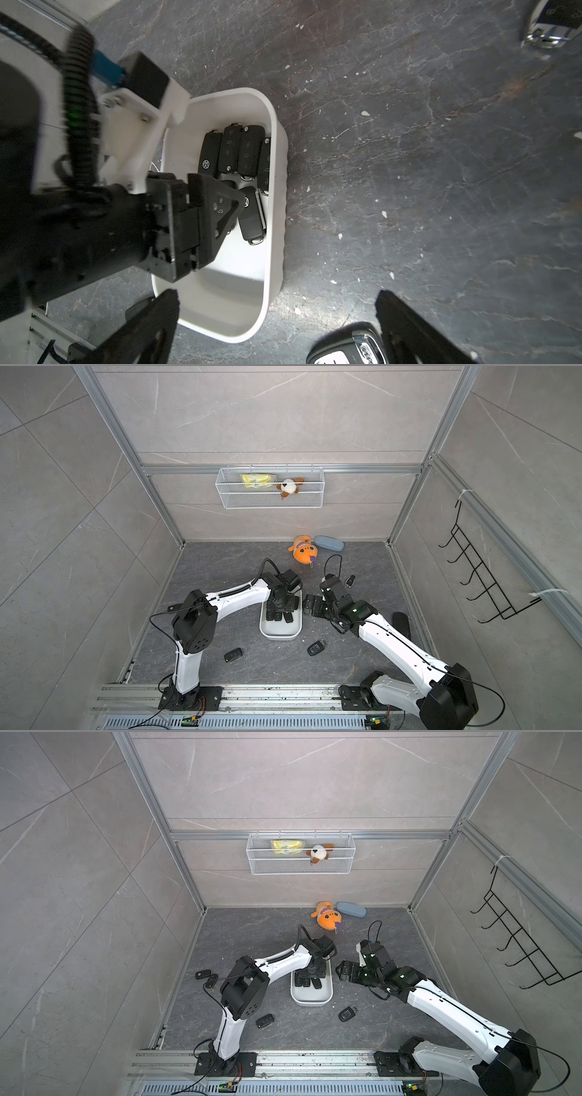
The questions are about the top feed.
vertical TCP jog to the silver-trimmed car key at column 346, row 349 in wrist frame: 14 cm down
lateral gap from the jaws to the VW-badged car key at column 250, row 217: 4 cm left
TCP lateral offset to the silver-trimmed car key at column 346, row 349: 7 cm right
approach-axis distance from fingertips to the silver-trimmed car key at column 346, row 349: 5 cm
